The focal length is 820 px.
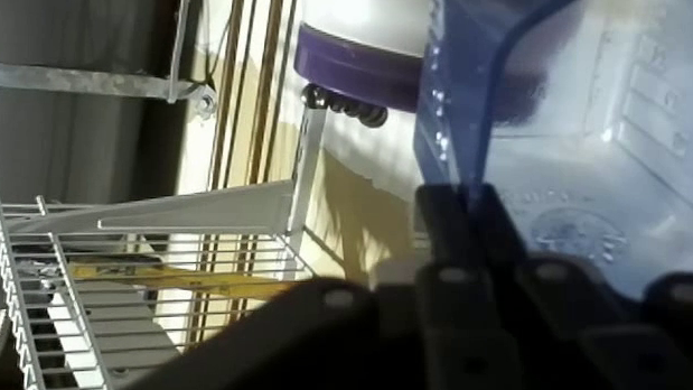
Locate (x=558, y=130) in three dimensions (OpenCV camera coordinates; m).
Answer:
(0.047, -0.014, 0.183)

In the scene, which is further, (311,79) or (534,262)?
(311,79)

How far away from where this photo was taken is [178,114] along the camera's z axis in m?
1.346

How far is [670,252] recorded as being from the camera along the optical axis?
0.581 feet

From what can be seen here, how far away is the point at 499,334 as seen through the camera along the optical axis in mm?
106

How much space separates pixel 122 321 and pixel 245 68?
18.96 inches

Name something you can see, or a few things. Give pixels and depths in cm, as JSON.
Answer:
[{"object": "pale-blue scoop", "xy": [654, 86], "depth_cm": 17.1}]

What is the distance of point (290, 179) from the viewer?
0.938 metres

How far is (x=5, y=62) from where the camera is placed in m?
1.112

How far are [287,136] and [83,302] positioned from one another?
350 millimetres

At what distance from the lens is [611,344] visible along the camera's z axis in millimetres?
104

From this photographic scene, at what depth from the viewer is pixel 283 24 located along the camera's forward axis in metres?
0.986

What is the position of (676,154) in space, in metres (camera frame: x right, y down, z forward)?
(0.068, -0.009, 0.173)

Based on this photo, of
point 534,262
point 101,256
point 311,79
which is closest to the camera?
point 534,262

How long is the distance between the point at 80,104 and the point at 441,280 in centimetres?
116.6

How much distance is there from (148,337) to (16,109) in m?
0.594

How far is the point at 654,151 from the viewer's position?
0.176 meters

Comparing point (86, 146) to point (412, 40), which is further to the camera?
point (86, 146)
